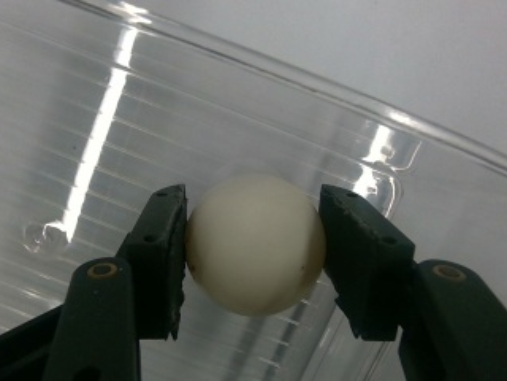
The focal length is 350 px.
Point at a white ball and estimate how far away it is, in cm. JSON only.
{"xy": [255, 242], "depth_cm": 7.6}
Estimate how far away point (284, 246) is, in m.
0.08
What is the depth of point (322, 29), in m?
0.13
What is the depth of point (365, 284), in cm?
7.3
